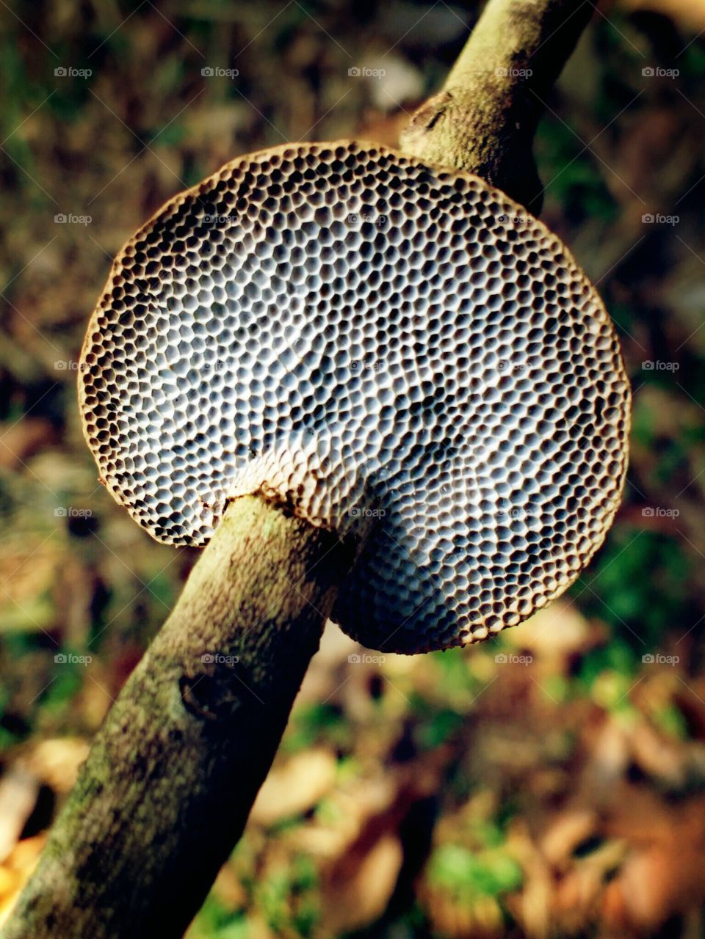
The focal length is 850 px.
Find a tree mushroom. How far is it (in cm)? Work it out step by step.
Location: (365, 384)
Endpoints: (117, 260), (617, 505)
Span in pixels = √((617 - 117)² + (505 - 260)²) = 557 px
Real span ≈ 6.0 cm
Distance = focal length · real span / span in pixels = 850 · 6.0 / 557 = 9.2 cm
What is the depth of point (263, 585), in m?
0.086
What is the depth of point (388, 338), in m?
0.088
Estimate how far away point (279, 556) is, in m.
0.088
